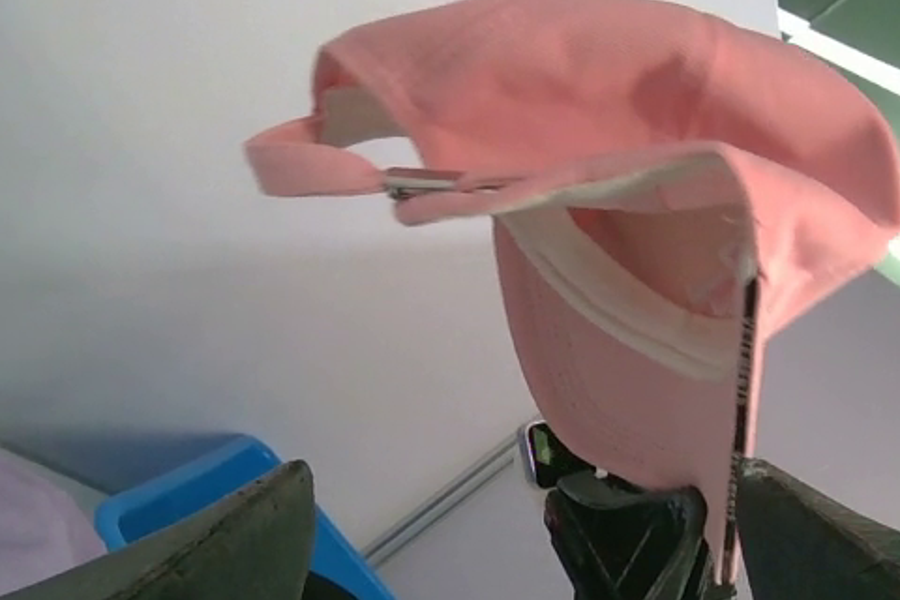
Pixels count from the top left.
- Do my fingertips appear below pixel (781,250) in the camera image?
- yes
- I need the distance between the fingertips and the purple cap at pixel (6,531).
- 0.213 meters
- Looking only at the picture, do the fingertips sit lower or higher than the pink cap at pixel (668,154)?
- lower
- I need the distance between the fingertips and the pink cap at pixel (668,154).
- 0.085 meters
